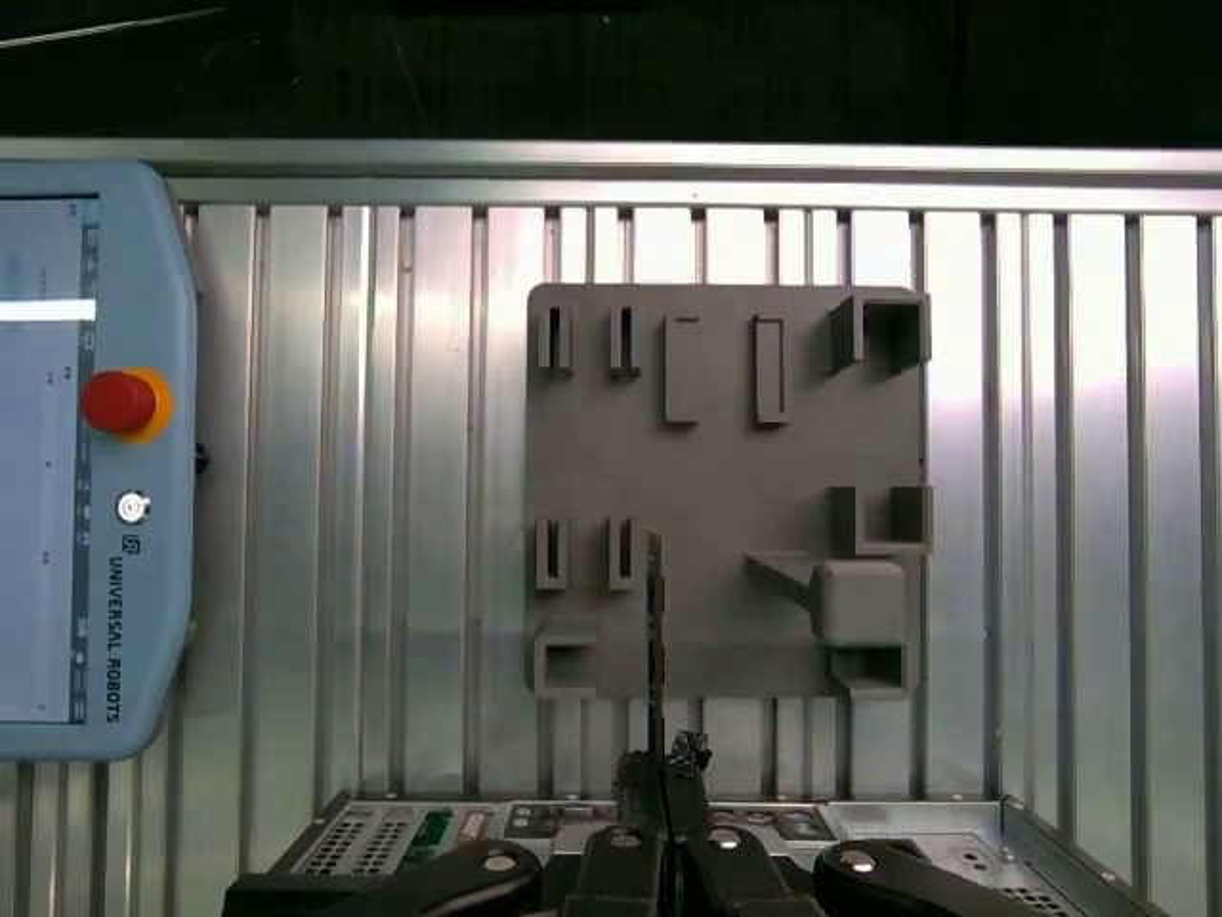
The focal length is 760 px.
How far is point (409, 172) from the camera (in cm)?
41.1
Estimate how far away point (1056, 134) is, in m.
1.197
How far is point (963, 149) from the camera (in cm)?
40.8
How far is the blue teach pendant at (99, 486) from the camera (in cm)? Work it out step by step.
Actual size ≈ 29.0 cm
Endpoints: (99, 163), (99, 761)
Apparent size = 761 - 163 = 598 px
Depth = focal length * actual size / apparent size = 760 * 29.0 / 598 = 36.9 cm
